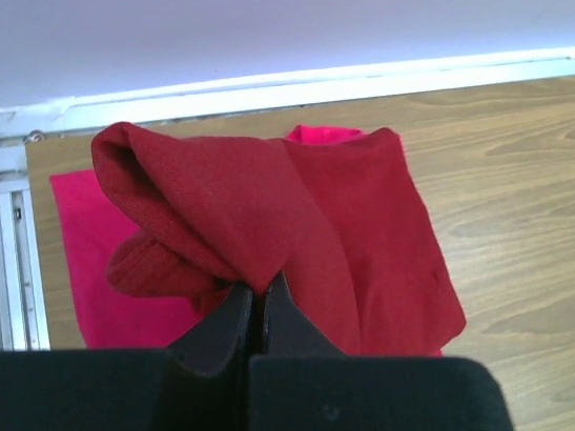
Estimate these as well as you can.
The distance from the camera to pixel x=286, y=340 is 8.3 cm.
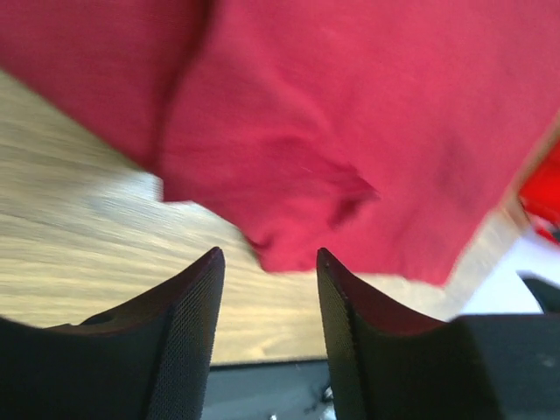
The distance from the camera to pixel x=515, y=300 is 68.5 cm.
